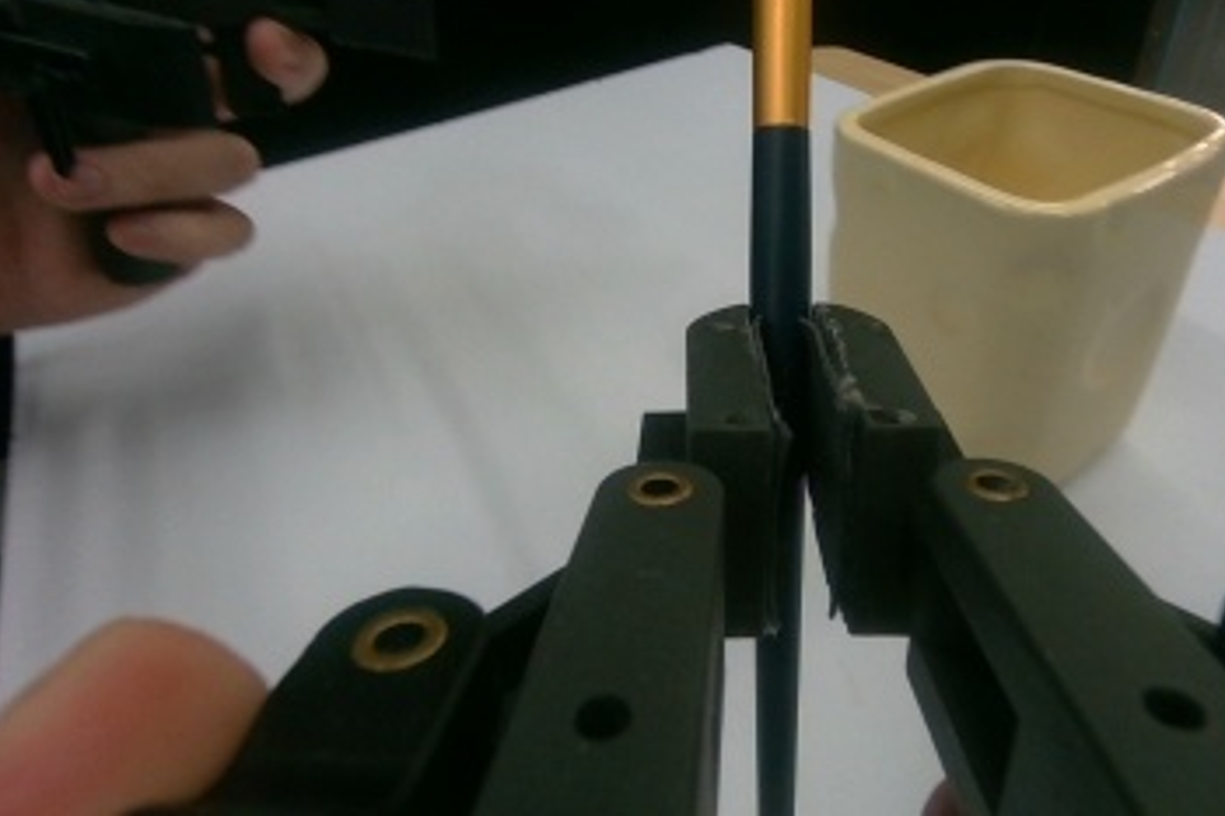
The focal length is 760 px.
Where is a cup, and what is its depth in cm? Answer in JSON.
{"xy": [1030, 176], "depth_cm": 25.0}
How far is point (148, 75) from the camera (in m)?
0.18
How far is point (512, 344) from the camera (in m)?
0.33
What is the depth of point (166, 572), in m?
0.25
